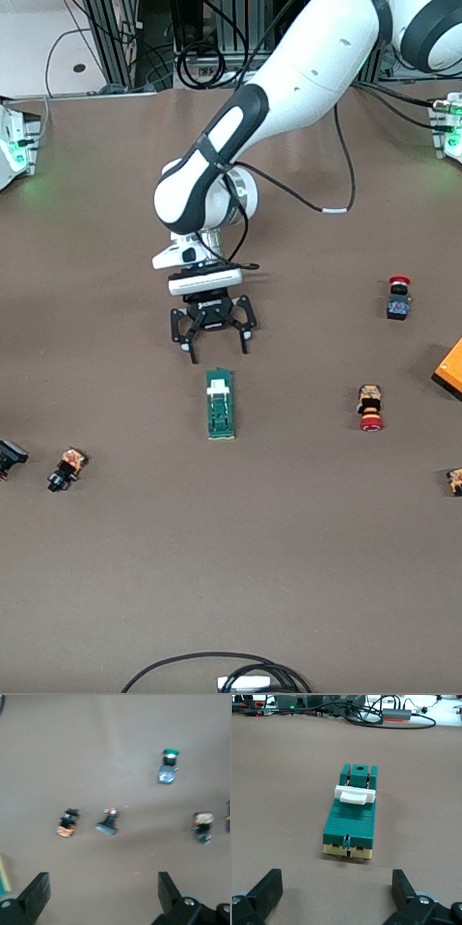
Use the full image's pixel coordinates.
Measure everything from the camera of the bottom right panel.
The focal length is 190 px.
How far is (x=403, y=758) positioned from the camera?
0.353 metres

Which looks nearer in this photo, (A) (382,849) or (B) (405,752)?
(A) (382,849)

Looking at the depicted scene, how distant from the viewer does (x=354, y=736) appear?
0.458 m

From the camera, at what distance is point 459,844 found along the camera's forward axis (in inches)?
7.15

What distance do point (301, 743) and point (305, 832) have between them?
0.283 m

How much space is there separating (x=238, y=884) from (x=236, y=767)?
241 millimetres

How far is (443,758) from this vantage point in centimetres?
35.3

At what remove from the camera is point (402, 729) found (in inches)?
19.89

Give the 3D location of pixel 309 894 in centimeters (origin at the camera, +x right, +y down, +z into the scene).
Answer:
(-2.9, 6.6, 14.3)

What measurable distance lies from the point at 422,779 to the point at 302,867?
0.223 metres

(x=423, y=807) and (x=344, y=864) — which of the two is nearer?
(x=344, y=864)

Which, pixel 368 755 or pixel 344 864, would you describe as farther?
pixel 368 755

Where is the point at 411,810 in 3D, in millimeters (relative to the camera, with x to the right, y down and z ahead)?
(79, 0, 226)

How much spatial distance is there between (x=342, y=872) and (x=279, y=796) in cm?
14.5

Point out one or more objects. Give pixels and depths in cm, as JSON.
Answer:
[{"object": "white block", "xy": [355, 795], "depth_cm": 17.2}]

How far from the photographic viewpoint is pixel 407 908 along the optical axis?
0.097 meters

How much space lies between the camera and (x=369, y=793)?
17.2 centimetres

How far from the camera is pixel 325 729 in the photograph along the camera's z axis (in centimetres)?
50.6
